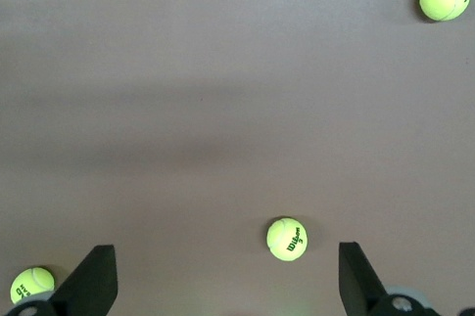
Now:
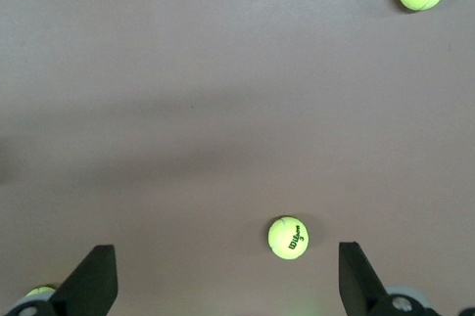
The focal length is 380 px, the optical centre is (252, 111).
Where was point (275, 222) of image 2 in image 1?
[275, 222]
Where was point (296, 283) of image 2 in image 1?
[290, 284]
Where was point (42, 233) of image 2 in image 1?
[40, 214]
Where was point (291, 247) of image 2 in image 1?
[289, 248]
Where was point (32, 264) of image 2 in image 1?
[27, 244]
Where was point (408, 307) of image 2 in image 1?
on the gripper
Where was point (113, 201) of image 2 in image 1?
[113, 187]
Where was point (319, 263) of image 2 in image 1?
[315, 267]
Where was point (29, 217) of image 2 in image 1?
[28, 197]
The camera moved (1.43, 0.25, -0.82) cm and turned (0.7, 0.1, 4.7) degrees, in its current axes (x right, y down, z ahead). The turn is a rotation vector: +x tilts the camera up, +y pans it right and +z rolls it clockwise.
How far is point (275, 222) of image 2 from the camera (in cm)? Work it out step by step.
Match in image 1: (275, 222)
Lens distortion: small
Corrected for the turn = (275, 222) rotated by (-0.7, -0.1, -4.7) degrees = (284, 225)
Disparity in x = 284 - 275 = 9 px, too small to triangulate
Estimated depth ~ 64.8 cm
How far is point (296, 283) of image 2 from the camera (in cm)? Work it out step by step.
Match in image 1: (290, 284)
Lens distortion: small
Corrected for the turn = (290, 284) rotated by (-0.7, -0.1, -4.7) degrees = (304, 286)
Disparity in x = 304 - 296 = 8 px, too small to triangulate
Estimated depth ~ 69.9 cm
